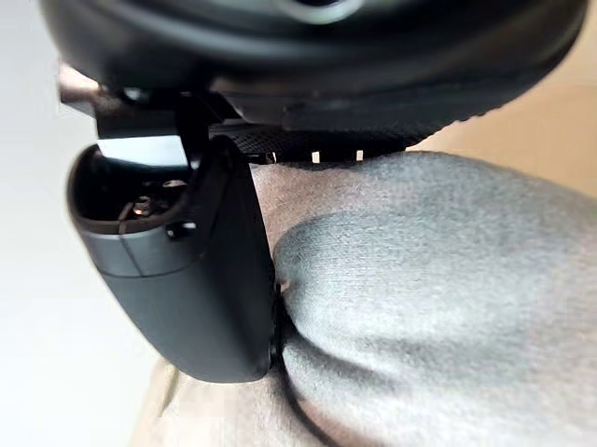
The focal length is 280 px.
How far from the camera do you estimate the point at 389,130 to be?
75mm

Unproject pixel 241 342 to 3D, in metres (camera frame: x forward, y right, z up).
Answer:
(0.076, -0.018, -0.031)

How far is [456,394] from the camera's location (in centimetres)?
7.1

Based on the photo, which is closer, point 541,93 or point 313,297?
point 313,297

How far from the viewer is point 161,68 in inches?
1.87

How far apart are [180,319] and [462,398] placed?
0.235 feet

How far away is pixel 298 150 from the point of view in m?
0.086

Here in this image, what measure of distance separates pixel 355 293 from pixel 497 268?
38 millimetres

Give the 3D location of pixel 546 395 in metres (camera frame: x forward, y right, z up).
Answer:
(0.063, 0.054, -0.038)

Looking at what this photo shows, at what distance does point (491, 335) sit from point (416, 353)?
1.9 cm

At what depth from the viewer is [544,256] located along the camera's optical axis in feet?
0.233

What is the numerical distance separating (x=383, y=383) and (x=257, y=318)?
0.129 feet

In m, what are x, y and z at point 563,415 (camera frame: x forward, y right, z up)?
(0.060, 0.056, -0.041)

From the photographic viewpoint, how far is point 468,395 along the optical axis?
0.230 ft

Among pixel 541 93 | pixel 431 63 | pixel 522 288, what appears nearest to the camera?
pixel 431 63

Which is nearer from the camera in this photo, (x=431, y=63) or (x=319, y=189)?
(x=431, y=63)

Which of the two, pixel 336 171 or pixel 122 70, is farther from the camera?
pixel 336 171

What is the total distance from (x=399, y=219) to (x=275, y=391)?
2.56 inches

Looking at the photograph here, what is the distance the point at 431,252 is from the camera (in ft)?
0.264

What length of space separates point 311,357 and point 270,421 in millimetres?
24

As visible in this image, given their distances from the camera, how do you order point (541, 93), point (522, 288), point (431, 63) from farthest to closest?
point (541, 93) > point (522, 288) > point (431, 63)

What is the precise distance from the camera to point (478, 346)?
0.073 metres

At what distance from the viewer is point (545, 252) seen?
71mm
